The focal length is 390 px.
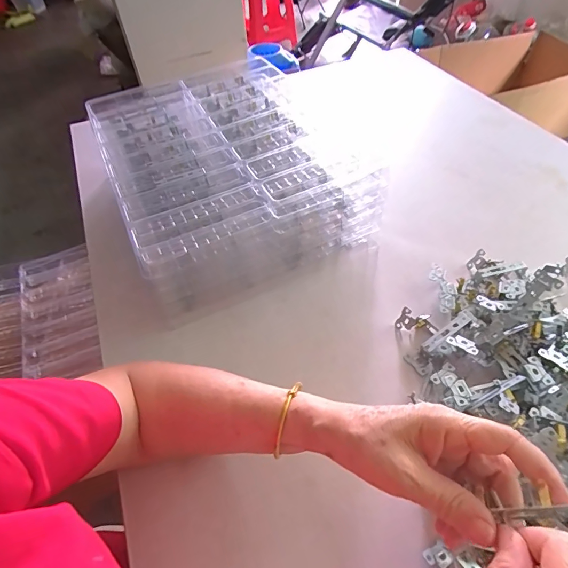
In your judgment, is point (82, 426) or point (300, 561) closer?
point (82, 426)

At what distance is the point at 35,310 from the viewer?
0.85 m

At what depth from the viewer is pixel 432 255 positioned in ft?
2.00

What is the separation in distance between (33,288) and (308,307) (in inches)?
28.06

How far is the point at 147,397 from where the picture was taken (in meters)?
0.36

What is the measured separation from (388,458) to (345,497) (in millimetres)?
144

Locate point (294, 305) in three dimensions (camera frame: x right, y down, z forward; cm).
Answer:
(1.5, 3.0, 53.5)

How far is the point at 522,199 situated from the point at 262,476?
2.036ft

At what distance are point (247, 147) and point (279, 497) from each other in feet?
1.55

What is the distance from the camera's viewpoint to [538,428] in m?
0.36

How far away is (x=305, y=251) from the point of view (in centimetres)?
55.2

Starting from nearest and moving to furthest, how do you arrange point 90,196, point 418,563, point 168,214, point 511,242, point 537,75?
point 418,563 < point 168,214 < point 511,242 < point 90,196 < point 537,75

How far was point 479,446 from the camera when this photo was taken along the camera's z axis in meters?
0.26

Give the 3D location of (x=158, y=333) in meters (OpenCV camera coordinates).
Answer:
(-0.173, 0.069, 0.533)

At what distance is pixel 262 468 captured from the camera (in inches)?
15.67

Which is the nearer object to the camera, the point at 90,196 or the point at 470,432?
the point at 470,432

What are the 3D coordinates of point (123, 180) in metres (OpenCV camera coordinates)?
(-0.232, -0.150, 0.559)

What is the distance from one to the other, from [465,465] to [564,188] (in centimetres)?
61.0

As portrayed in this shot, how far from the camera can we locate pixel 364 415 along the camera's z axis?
0.970 feet

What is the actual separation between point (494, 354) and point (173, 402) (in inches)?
14.38

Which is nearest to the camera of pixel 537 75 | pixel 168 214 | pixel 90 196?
pixel 168 214

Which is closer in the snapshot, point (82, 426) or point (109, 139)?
point (82, 426)

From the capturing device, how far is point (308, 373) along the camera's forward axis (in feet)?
1.58
